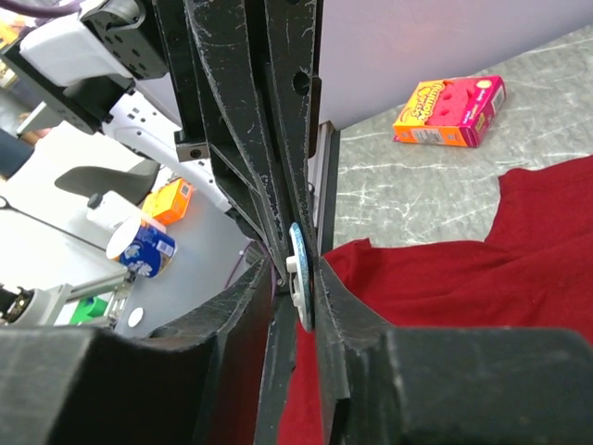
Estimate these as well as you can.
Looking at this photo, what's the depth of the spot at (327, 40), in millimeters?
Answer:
Somewhere near 635 mm.
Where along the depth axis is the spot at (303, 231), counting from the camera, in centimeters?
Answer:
It's 15.1 cm away.
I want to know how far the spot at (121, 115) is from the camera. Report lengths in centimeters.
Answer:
45.6 cm, roughly.
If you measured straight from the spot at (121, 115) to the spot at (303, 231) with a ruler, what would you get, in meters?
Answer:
My estimate is 0.405 m.
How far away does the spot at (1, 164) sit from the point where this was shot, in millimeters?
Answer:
2045 mm from the camera.
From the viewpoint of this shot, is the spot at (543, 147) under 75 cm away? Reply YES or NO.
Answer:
YES.
